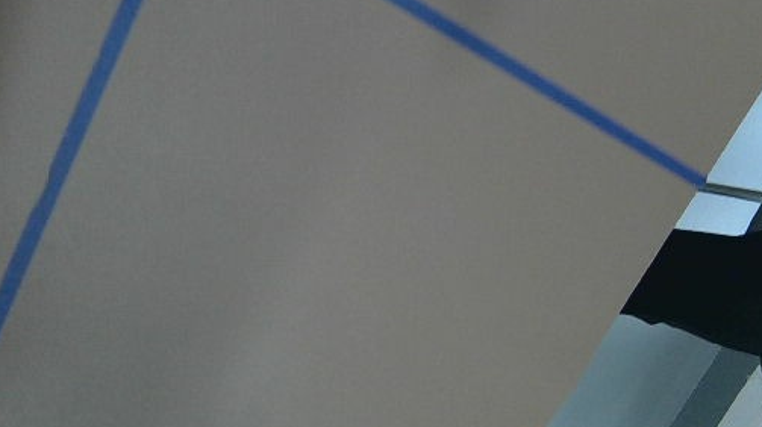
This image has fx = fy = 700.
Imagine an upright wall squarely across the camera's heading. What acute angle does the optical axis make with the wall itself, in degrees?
23

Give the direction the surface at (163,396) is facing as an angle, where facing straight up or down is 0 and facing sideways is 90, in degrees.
0

